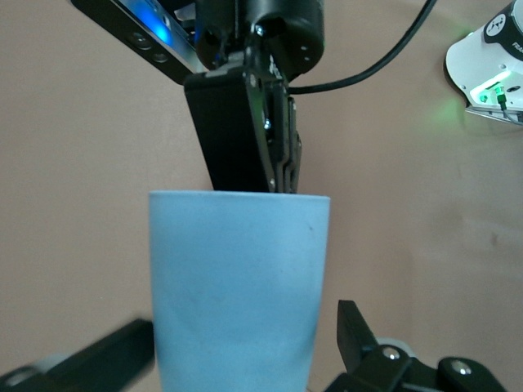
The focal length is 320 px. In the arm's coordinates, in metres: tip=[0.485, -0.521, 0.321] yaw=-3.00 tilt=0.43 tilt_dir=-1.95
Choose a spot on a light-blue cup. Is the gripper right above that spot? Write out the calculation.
Light-blue cup: pixel (239, 256)
Spot straight below the gripper: (244, 319)
Offset right in the picture ≈ -0.011 m
Offset up in the picture ≈ 0.026 m
Picture right, in the arm's axes = (cos(yaw), sin(yaw)) = (cos(-3.00), sin(-3.00)) = (-0.990, -0.141)
Picture up, in the arm's axes = (-sin(yaw), cos(yaw)) = (0.141, -0.990)
Move = offset right × picture right + offset up × picture up = -0.011 × (-0.990, -0.141) + 0.026 × (0.141, -0.990) = (0.015, -0.024) m
New position = tip + move = (0.485, -0.521) + (0.015, -0.024) = (0.500, -0.545) m
Distance to move = √(0.015² + (-0.024)²) = 0.028 m
Lined up (within 0.02 m)? 0.028 ≥ 0.02, so no
